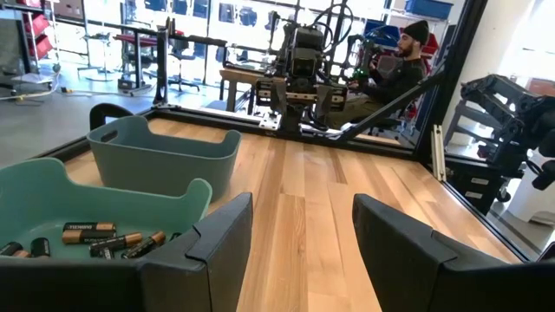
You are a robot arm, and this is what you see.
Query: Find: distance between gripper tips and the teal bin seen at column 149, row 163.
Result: About 32.2 centimeters
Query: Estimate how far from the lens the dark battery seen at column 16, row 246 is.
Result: About 26.9 centimeters
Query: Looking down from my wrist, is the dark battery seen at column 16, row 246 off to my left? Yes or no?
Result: Yes
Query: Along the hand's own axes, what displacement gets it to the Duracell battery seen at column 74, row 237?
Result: Left by 22.9 centimeters, down by 12.3 centimeters and forward by 15.2 centimeters
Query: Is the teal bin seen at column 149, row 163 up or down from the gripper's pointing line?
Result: Down
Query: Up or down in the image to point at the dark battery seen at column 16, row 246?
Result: Down
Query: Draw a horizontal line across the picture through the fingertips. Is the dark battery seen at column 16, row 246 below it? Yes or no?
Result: Yes
